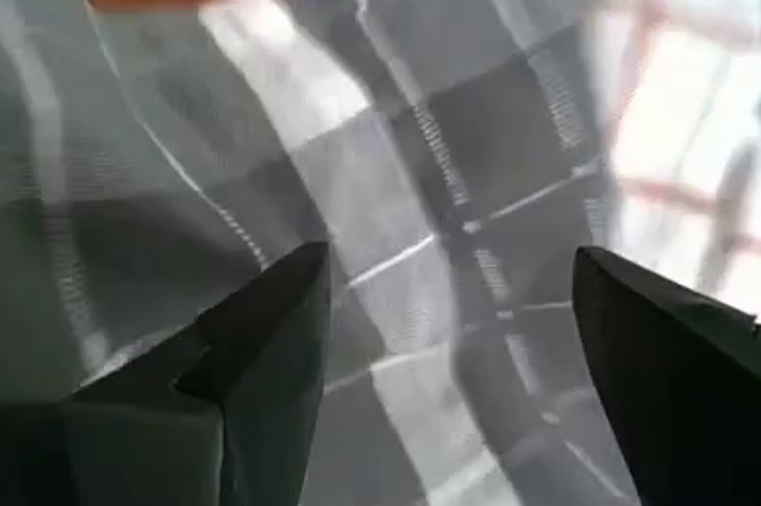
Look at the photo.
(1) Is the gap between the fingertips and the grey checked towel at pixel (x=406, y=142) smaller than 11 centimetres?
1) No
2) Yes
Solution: 2
